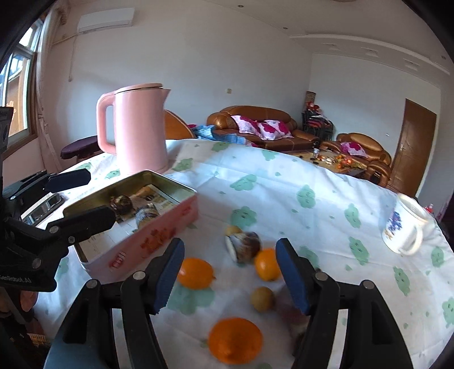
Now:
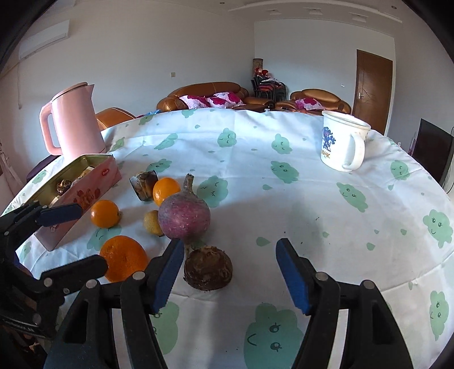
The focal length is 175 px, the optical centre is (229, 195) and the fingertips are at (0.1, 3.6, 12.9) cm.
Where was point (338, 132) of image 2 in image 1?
[406, 221]
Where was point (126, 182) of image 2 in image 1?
[208, 229]
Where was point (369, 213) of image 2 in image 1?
[409, 297]
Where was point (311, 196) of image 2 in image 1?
[377, 280]
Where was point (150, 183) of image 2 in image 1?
[252, 250]
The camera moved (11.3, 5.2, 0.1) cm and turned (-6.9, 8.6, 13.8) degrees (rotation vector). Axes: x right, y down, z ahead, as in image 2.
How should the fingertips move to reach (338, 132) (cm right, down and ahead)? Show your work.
Same point in image 1: (406, 221)
Lens distortion: too large to triangulate
Depth by eye ≈ 23.6 cm
Right of the camera ≈ 18.4 cm
Down from the camera ≈ -10.6 cm
Offset = (right, down, depth) − fingertips = (18.4, -10.6, 23.6) − (0.1, 3.6, 12.9) = (18.3, -14.2, 10.7) cm
If I closed now, would that point be between the fingertips? no
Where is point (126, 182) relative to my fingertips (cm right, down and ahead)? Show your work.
Same point in image 1: (208, 229)
Lens distortion: too large to triangulate
Depth by eye ≈ 26.3 cm
Right of the camera ≈ -17.7 cm
Down from the camera ≈ -2.2 cm
Offset = (right, down, depth) − fingertips = (-17.7, -2.2, 26.3) − (0.1, 3.6, 12.9) = (-17.8, -5.8, 13.4) cm
If I closed now, would that point be between the fingertips? no
